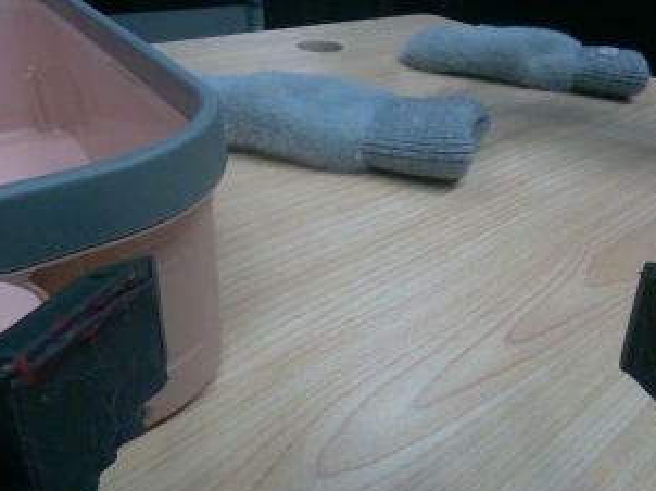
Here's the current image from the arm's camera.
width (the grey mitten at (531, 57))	2.0 inches
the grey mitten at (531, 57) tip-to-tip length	8.4 inches
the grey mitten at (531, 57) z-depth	16.6 inches
